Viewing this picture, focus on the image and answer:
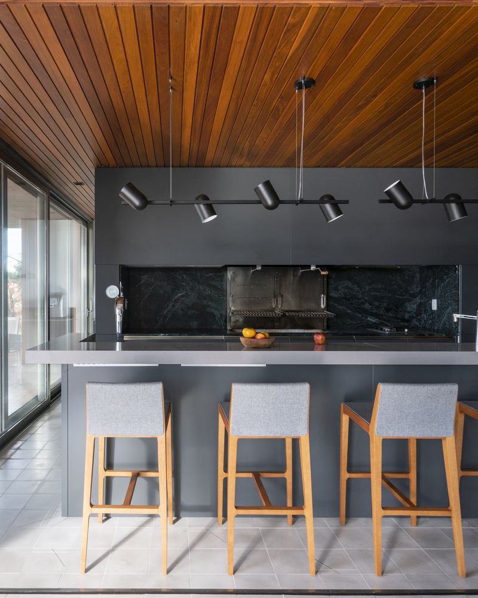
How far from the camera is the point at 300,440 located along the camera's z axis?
2203mm

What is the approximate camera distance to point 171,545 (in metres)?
2.38

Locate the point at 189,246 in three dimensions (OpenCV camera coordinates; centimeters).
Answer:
(-49, -52, 438)

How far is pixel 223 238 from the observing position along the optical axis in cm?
436

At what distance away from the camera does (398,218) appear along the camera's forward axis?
4.39 m

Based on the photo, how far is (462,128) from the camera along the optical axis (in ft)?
10.6

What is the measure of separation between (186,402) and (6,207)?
8.66 feet

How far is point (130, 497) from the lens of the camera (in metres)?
2.38

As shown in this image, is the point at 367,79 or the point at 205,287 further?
the point at 205,287

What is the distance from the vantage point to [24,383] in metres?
4.52

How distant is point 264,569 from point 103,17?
8.84 feet

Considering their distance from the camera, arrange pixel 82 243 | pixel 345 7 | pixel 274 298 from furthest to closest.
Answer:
1. pixel 82 243
2. pixel 274 298
3. pixel 345 7

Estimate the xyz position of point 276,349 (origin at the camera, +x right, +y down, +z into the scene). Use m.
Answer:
(0.22, 0.29, 2.53)

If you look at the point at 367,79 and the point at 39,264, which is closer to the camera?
the point at 367,79

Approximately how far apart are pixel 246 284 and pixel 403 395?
2855 millimetres

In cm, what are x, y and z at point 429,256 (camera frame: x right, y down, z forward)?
(191, -43, 441)

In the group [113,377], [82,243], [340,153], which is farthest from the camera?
[82,243]

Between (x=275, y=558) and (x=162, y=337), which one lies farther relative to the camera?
(x=162, y=337)

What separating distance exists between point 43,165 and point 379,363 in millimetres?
3870

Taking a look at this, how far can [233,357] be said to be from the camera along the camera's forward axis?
237 centimetres

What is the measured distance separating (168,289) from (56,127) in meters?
2.11

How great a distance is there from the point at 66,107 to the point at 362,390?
2649mm

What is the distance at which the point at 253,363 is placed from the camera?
2.40 metres
